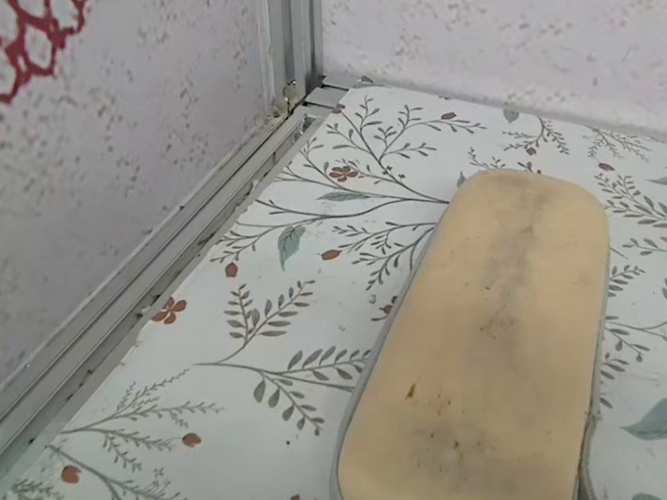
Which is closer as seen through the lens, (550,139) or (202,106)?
(550,139)

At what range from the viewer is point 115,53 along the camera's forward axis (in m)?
0.339

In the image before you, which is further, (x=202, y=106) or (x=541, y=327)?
(x=202, y=106)

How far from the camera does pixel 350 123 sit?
1.316ft

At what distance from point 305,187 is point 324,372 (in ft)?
0.409

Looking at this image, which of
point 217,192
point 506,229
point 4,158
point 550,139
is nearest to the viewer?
point 506,229

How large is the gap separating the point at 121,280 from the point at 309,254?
0.121 meters

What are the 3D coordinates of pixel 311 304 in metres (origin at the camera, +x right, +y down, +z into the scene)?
(-0.010, 0.023, 0.286)

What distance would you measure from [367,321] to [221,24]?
0.797ft

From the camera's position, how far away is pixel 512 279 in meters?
0.234

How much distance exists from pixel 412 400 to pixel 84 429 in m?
0.129

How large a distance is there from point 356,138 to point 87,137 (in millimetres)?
153

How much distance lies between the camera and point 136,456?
0.235 meters

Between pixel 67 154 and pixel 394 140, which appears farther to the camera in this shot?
pixel 394 140

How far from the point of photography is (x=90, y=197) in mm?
341

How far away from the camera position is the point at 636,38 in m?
0.381

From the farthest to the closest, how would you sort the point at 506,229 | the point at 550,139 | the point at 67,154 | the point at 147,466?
1. the point at 550,139
2. the point at 67,154
3. the point at 506,229
4. the point at 147,466

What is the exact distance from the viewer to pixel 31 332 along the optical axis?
324 millimetres

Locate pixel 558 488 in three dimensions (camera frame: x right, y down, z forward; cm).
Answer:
(6.4, 6.3, 17.8)

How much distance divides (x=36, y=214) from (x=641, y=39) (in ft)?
1.180

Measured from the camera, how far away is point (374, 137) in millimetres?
387

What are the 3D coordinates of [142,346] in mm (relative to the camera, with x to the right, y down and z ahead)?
(-82, 38, 274)

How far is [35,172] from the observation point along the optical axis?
30.8 centimetres
